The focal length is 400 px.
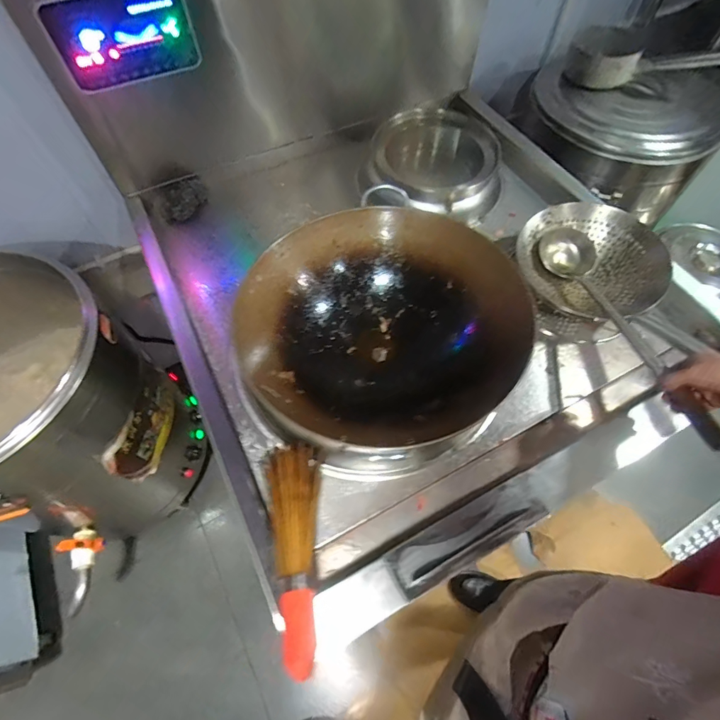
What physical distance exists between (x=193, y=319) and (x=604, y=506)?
1454 mm

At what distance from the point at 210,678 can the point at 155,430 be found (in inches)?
30.89

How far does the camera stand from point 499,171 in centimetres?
111.7

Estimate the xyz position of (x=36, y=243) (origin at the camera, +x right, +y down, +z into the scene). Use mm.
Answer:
(-820, -296, 1023)

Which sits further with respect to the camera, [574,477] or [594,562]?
[594,562]

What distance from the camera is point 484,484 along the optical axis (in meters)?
0.708

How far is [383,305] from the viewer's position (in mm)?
855

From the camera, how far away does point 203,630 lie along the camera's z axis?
1235mm

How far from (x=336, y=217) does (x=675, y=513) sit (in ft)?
5.634

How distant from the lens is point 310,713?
1138mm

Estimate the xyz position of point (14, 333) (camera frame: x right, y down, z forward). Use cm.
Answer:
(-85.3, -6.6, 99.6)

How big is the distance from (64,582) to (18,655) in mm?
211

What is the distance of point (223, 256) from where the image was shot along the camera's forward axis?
95.5 cm

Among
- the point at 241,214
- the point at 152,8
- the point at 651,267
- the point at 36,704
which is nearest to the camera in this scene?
the point at 152,8

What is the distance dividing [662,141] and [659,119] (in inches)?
3.65

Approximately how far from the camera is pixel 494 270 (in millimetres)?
748

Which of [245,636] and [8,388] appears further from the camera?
[245,636]

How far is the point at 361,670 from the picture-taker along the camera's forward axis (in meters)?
1.186

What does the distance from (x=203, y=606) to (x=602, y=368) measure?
1301 millimetres

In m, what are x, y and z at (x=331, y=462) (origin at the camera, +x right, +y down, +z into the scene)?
(-0.050, 0.180, 0.709)

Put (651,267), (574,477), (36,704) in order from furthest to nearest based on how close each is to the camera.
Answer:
(36,704), (651,267), (574,477)

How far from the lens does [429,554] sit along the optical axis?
600 mm
